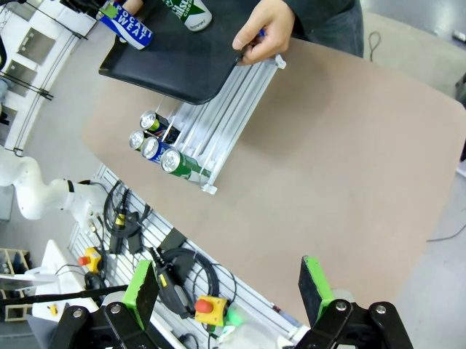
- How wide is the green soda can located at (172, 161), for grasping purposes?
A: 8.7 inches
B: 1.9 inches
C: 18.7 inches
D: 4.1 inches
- B
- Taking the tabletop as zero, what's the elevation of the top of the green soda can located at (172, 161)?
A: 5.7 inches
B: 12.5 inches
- A
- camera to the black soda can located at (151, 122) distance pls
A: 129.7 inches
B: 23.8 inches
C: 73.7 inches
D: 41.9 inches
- B
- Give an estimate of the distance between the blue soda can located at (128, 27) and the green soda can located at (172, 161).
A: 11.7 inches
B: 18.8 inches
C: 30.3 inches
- A
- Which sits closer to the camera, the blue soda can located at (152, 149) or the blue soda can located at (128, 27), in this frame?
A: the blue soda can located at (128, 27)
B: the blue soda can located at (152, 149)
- A
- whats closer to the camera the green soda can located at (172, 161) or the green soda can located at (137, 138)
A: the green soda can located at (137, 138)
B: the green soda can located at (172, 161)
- B
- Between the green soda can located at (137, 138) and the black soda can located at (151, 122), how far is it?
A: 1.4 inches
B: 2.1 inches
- B
